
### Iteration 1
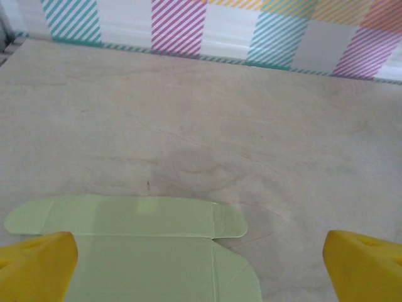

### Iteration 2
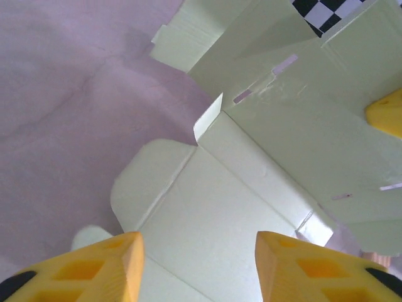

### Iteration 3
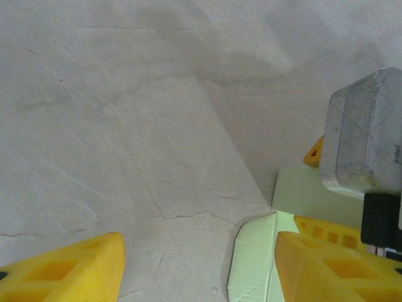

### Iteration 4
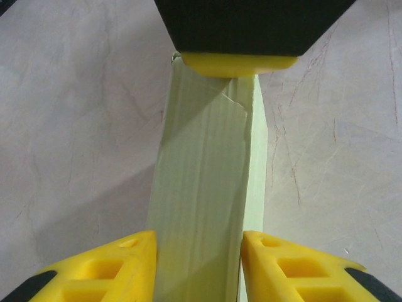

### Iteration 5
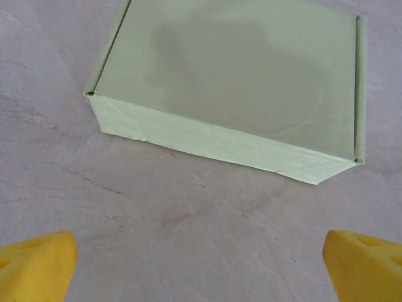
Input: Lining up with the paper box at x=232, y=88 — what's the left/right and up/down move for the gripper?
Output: right by 0.7 inches / up by 1.8 inches
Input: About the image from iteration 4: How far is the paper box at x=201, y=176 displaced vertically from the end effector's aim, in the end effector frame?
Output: up by 0.9 inches
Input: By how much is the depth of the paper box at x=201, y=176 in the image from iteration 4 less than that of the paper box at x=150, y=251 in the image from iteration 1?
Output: 4.3 inches
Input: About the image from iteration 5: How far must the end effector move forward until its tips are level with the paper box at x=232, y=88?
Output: 2.6 inches
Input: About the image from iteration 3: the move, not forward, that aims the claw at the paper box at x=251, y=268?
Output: right by 1.8 inches / down by 4.2 inches
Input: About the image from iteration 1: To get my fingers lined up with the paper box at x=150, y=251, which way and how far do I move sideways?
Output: left by 1.5 inches
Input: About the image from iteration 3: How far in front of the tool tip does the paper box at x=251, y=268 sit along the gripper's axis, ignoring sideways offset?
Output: 2.9 inches
